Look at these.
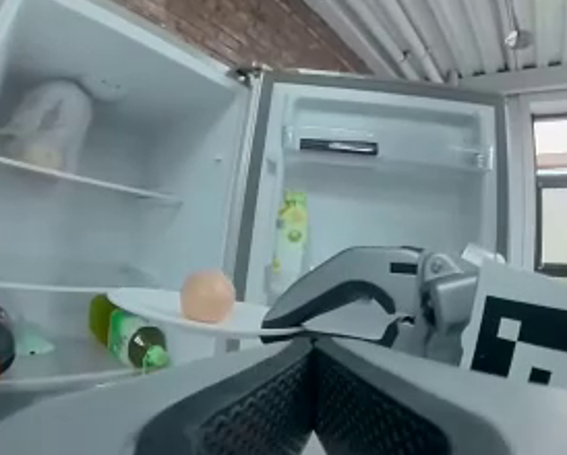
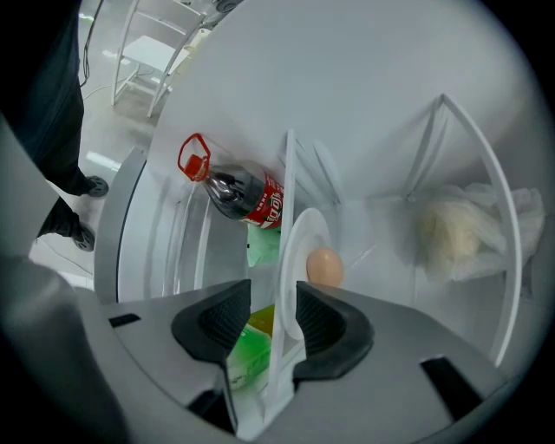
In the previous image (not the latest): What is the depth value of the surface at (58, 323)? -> Approx. 729mm
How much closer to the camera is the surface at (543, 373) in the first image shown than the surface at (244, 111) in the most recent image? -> 28mm
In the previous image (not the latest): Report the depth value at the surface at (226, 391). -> Approx. 79mm
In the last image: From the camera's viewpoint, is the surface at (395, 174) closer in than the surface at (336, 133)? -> No
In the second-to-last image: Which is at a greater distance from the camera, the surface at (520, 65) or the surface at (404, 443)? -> The surface at (520, 65)
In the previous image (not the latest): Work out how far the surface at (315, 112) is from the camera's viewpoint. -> Approx. 536mm
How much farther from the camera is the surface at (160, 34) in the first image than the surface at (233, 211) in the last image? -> 265mm
